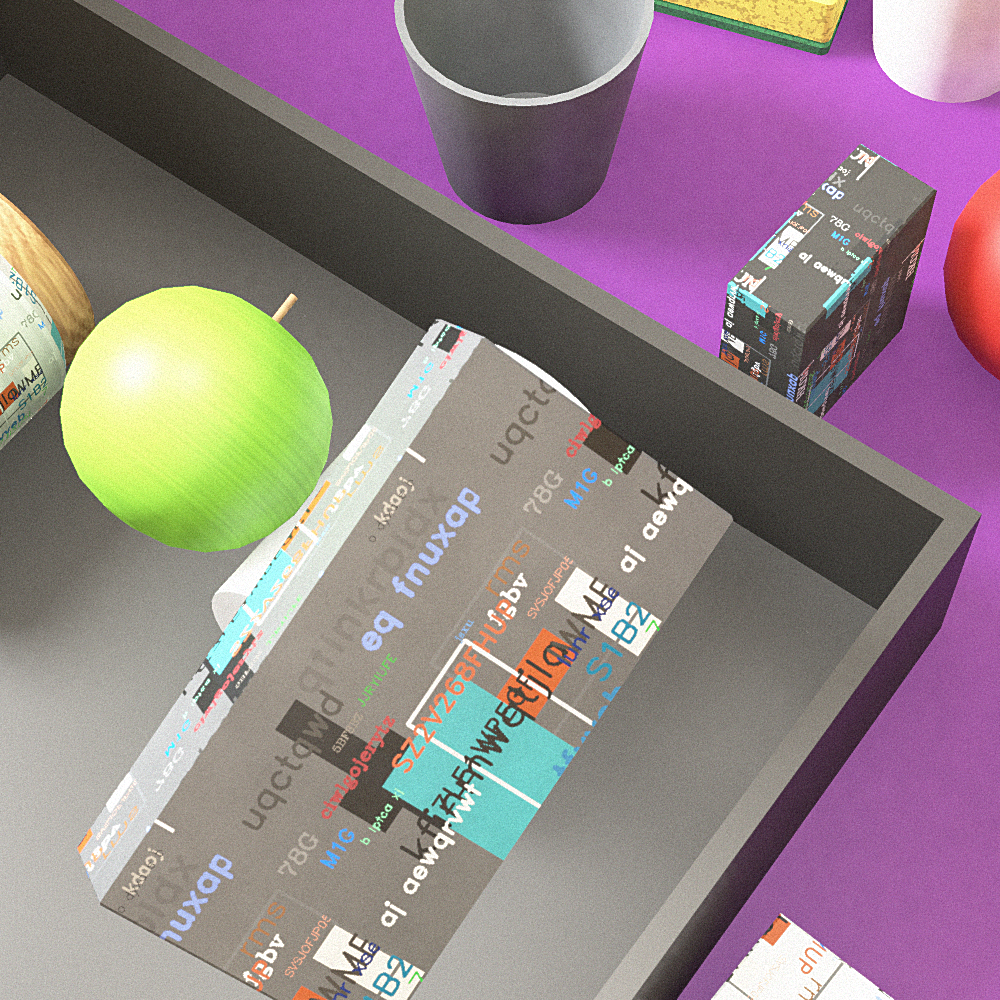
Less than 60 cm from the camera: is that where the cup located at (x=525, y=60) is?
No
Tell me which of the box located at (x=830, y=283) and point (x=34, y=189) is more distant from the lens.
Point (x=34, y=189)
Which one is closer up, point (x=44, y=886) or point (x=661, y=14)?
Point (x=44, y=886)
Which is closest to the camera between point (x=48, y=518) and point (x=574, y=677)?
Point (x=574, y=677)
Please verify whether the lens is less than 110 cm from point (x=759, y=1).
Yes
